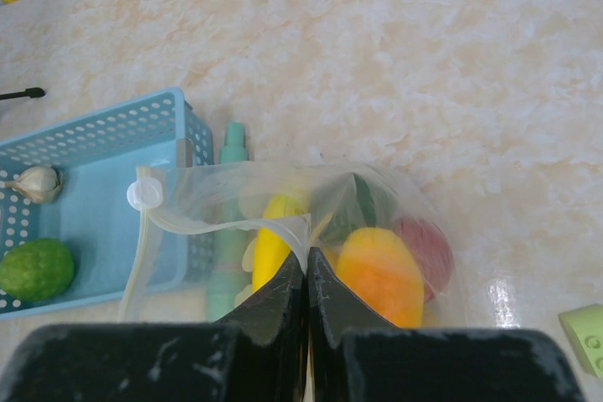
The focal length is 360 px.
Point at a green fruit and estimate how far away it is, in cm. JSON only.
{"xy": [35, 270], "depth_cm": 40.1}
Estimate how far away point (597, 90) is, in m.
0.342
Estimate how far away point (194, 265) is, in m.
0.335
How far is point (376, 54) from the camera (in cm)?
41.8
